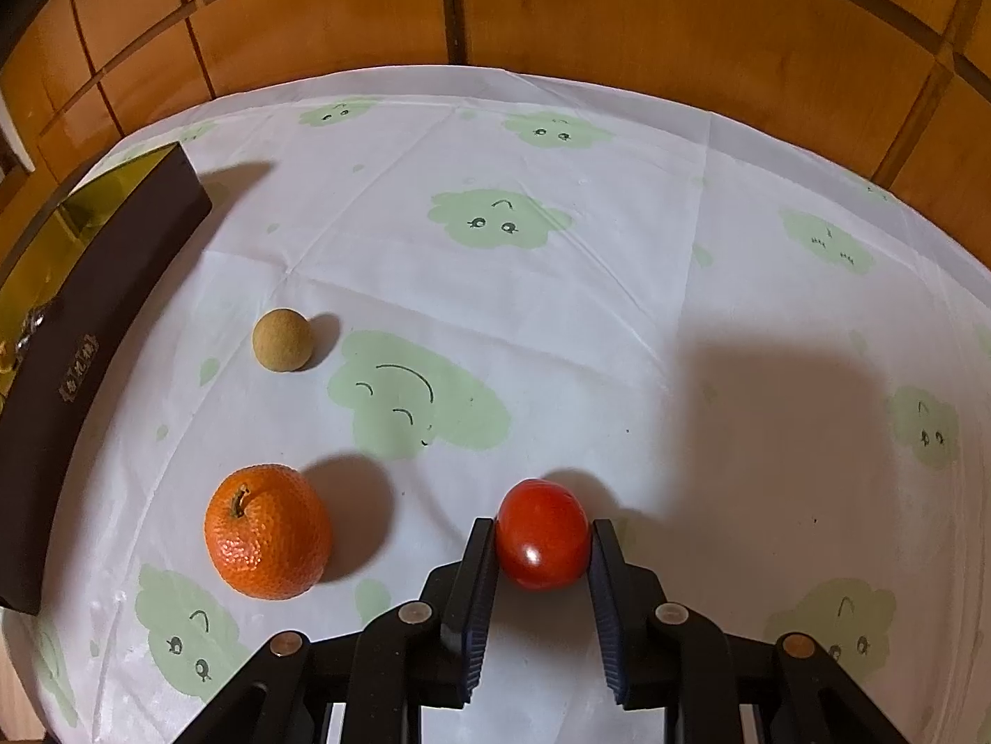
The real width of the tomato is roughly 26 millimeters.
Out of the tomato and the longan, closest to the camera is the tomato.
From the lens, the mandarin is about 91 millimeters away.
